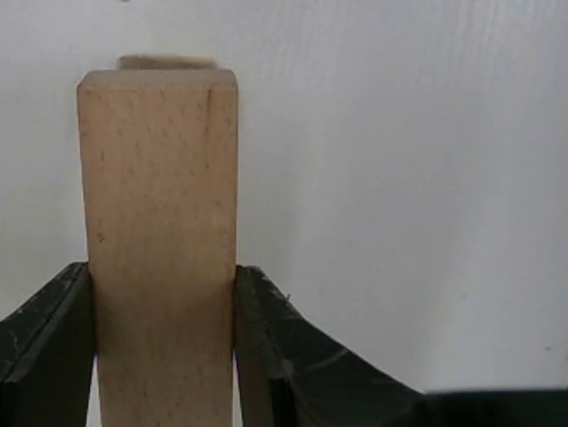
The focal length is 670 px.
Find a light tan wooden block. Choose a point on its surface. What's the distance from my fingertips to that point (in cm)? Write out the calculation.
Where the fingertips would meet: at (162, 281), depth ≈ 14.9 cm
Light tan wooden block: at (159, 130), depth ≈ 12.6 cm
Ahead = object depth - fingertip depth = 12.6 - 14.9 = -2.3 cm
Right of the fingertips ≈ 0.0 cm
Down from the fingertips ≈ -3.1 cm
Total distance = √(ahead² + right² + down²) = √((-2.3)² + 0.0² + (-3.1)²) = 3.9 cm
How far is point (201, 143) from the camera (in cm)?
12.7
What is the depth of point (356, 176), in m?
0.266
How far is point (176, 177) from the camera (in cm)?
12.9
